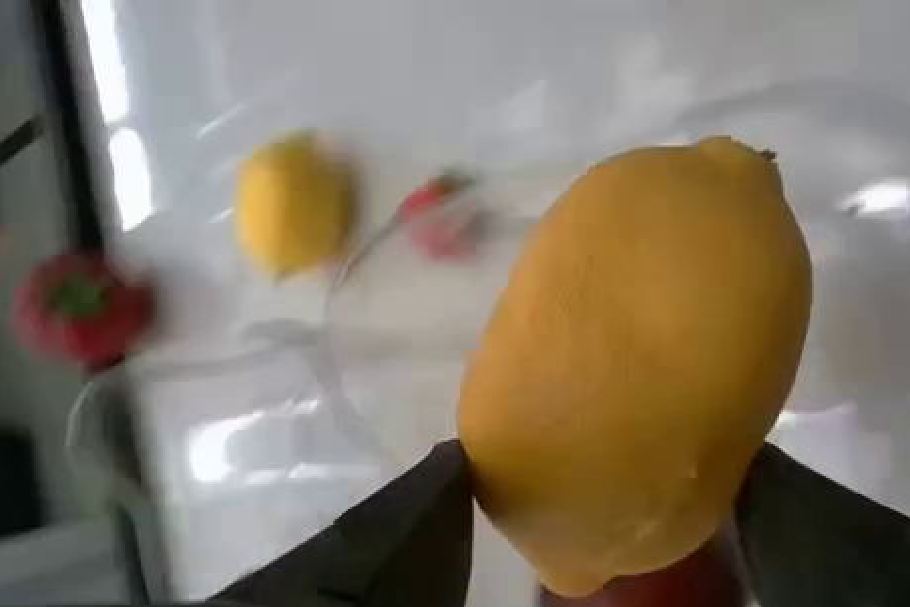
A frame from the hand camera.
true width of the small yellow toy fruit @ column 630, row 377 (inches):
1.6
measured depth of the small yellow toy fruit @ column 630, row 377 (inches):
3.2
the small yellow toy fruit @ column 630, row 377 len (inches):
2.7
